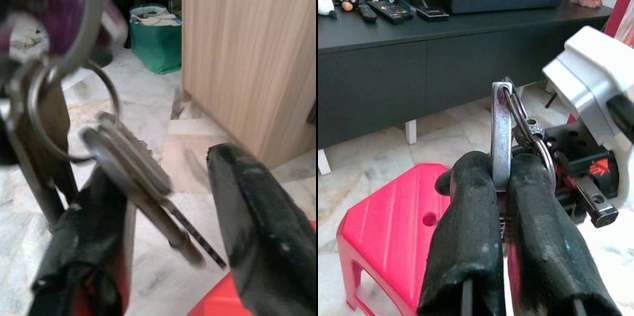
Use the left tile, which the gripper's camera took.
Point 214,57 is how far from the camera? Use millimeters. 1001 millimeters
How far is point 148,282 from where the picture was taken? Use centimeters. 81.9 centimeters
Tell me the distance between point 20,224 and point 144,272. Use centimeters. 49.8 centimeters
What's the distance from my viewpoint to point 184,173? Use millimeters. 1084 millimeters
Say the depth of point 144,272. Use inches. 33.0 inches
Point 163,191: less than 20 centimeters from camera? yes
